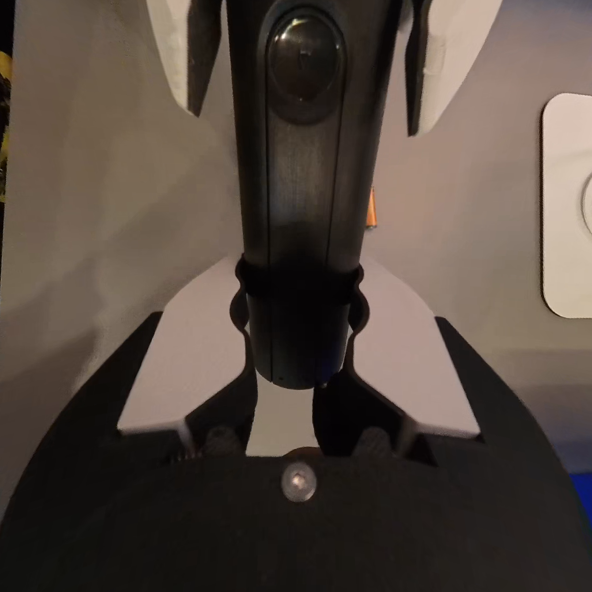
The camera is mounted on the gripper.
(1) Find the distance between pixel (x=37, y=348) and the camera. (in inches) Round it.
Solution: Looks like 9 in.
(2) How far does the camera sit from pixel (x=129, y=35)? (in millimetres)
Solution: Somewhere near 228 mm.
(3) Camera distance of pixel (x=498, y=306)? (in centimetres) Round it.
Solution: Roughly 29 cm from the viewpoint.
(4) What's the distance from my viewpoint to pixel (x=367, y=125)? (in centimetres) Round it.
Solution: Looks like 8 cm.
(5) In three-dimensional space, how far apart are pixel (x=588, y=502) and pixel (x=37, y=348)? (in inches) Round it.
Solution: Approximately 18 in.
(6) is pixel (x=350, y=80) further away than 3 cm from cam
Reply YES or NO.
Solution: YES
